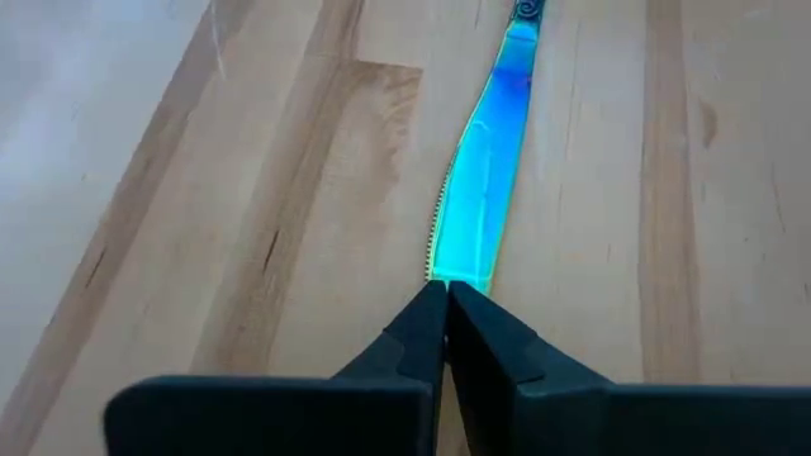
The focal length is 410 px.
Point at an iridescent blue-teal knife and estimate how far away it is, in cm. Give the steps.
Position in the image: (479, 202)
Endpoints: (462, 134), (521, 148)
Size in pixels = sqrt((521 - 462)**2 + (148 - 134)**2) = 61 px
True size ~ 1.7 cm
Depth = focal length * true size / size in pixels = 410 * 1.7 / 61 = 11.4 cm
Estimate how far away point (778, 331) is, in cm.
10.1
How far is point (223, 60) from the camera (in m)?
0.129
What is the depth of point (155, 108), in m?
0.124
